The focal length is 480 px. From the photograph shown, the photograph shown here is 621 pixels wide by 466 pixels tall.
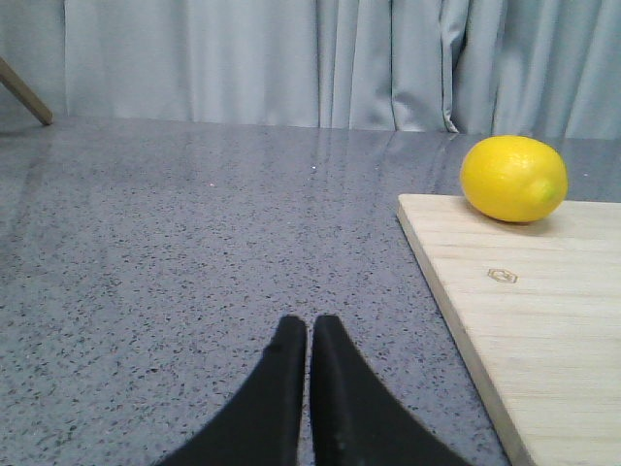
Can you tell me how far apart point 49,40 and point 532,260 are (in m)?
0.667

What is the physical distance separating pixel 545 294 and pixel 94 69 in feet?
2.106

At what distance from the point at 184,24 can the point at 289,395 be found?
68.3 cm

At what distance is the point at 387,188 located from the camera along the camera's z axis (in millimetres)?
486

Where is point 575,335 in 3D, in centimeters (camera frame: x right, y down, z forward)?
(13.3, 6.1, 24.3)

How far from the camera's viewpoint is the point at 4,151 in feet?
1.750

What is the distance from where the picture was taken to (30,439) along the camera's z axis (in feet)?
0.632

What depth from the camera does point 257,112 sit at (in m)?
0.715

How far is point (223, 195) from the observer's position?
44.6 centimetres

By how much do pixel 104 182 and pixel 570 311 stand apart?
0.402m

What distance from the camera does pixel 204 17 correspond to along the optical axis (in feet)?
2.179

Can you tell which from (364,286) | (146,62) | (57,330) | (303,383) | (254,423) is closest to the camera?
(254,423)

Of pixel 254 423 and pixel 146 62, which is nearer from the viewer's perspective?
pixel 254 423

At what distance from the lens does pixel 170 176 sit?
1.595 ft

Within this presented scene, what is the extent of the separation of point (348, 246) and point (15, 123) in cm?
52.8

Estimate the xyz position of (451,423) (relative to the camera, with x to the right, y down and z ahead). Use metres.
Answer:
(0.061, 0.091, 0.210)

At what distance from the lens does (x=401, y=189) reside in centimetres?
48.5

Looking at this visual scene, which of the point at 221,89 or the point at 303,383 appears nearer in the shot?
the point at 303,383

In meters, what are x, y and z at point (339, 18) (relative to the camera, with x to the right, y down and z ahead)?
(0.039, -0.269, 0.665)

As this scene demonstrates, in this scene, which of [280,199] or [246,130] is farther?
[246,130]

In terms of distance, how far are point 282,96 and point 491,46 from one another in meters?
0.300

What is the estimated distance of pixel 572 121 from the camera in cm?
73.3

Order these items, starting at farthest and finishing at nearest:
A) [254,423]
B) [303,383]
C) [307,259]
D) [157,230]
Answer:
[157,230], [307,259], [303,383], [254,423]
